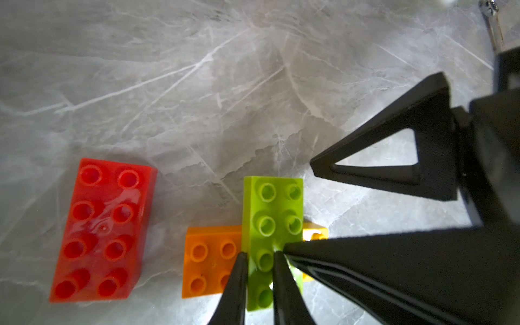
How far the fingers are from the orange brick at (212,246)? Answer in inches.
1.1 inches.
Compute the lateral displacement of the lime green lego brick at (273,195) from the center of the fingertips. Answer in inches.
Right by 0.3 inches.
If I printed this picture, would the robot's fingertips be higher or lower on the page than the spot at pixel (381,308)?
Higher.
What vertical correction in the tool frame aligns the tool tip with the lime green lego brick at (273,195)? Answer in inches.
Up by 1.1 inches.
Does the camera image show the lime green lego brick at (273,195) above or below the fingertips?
Above.
